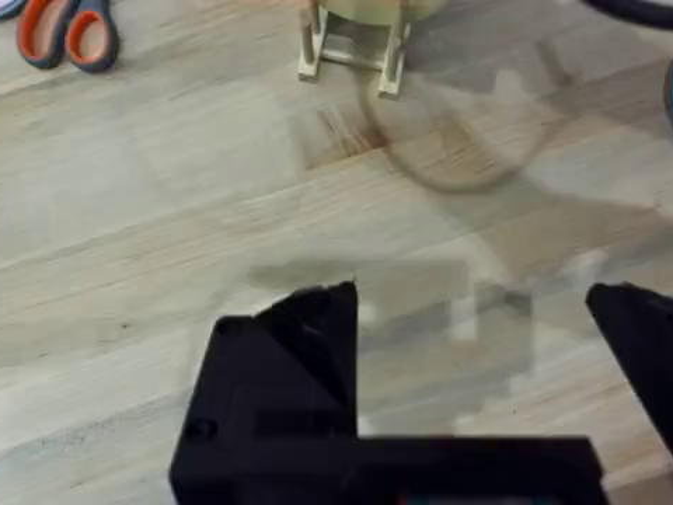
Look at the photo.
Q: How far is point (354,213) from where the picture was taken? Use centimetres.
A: approximately 42 cm
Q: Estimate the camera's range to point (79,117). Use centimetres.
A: approximately 43 cm
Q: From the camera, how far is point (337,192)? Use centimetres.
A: approximately 42 cm
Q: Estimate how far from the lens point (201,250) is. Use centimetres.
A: approximately 42 cm
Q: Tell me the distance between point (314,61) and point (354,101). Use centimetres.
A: approximately 5 cm
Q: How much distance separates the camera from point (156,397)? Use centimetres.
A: approximately 41 cm
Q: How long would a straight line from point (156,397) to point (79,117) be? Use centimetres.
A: approximately 24 cm
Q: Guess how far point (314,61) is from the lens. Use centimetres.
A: approximately 42 cm
